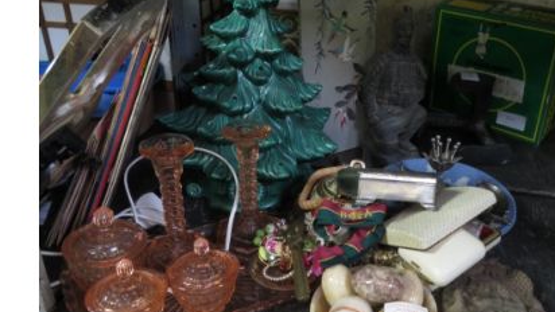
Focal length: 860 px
Depth of the blue ceramic plate seen at 462,179 from the viewer, in feet? 4.0 feet from the camera.
how far away is the stone bust figure seen at 392,97 from the camera in this shot
Give it in feet. Estimated at 4.1 feet.
How far is pixel 462,125 from where the picture was taken, in feet? 4.5 feet from the camera.
